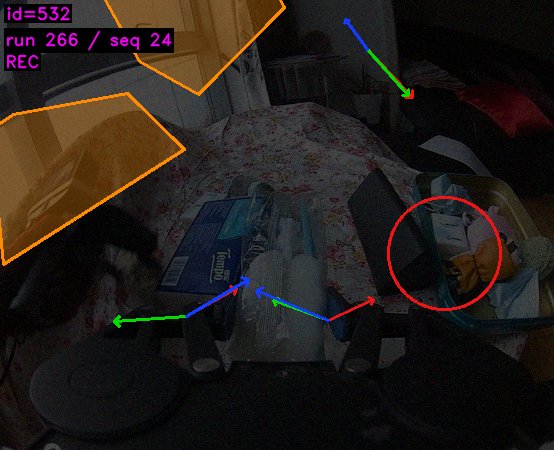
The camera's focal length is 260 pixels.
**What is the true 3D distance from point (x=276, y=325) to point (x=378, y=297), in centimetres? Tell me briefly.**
approx 16.6 centimeters

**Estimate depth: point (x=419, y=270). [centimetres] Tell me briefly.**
22.1 centimeters from the camera.

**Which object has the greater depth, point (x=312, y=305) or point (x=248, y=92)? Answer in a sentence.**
Point (x=248, y=92) is more distant.

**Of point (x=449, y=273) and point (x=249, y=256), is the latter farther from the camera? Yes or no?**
no

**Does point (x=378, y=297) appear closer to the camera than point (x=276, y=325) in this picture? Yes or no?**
no

